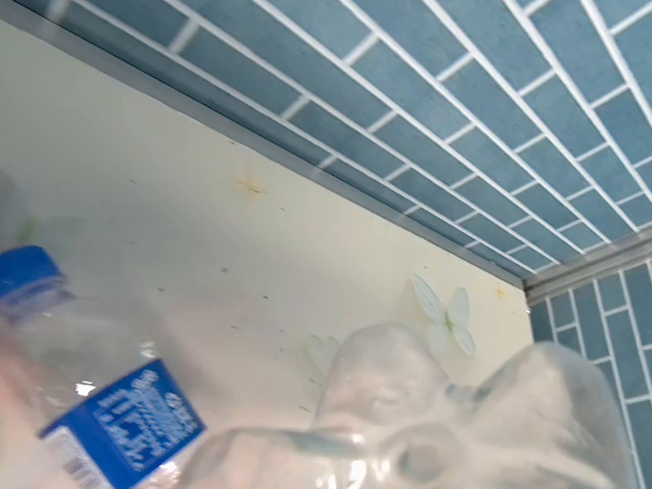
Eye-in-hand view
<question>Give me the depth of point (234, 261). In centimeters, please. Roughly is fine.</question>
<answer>37 centimeters</answer>
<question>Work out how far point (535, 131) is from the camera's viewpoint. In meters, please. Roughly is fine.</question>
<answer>0.44 meters</answer>
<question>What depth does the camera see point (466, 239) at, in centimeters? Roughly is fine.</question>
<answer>62 centimeters</answer>
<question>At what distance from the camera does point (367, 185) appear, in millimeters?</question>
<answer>523 millimeters</answer>
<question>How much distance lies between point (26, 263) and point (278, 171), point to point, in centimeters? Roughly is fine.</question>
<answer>21 centimeters</answer>
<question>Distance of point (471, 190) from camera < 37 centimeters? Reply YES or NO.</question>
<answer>NO</answer>
